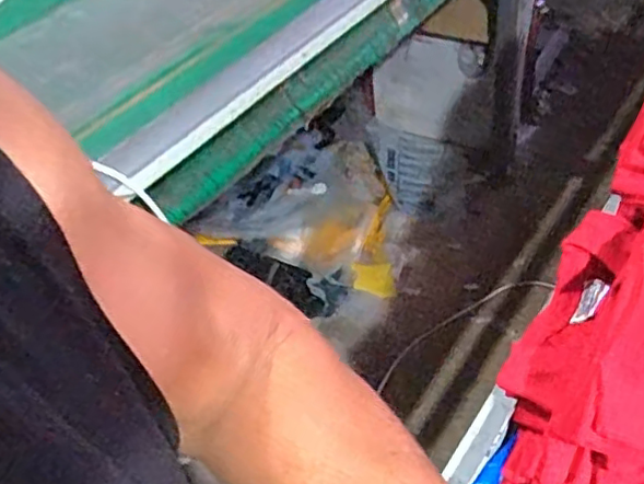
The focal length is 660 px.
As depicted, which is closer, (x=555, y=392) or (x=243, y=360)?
(x=243, y=360)

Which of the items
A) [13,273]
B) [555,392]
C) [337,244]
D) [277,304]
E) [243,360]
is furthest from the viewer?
[337,244]

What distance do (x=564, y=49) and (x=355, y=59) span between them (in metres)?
1.609

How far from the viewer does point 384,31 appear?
1200 mm

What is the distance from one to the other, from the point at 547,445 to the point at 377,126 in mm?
1805

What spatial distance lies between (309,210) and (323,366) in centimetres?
145.0

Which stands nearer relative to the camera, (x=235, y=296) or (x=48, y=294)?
(x=48, y=294)

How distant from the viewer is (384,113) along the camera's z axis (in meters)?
2.140

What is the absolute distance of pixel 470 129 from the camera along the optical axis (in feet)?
6.774

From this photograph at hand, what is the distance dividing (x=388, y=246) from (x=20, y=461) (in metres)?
1.728

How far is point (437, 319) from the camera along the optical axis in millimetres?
1757

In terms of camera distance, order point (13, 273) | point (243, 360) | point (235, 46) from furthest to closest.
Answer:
point (235, 46) → point (243, 360) → point (13, 273)

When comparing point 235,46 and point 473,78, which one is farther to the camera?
point 473,78

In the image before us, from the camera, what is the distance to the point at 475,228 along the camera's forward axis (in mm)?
2031

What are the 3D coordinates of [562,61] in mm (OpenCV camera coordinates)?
(899, -666, 2432)

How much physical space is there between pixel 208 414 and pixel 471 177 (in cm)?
182.5

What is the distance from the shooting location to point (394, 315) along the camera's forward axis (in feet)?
5.722

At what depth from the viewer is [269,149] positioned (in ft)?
3.467

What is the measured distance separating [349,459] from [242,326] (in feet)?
0.295

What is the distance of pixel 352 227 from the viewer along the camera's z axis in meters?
1.817

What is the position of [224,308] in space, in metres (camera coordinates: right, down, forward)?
(-0.047, 0.035, 0.355)

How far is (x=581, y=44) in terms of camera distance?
2.453 meters

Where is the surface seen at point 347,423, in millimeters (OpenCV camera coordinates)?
(15, 100, 361)
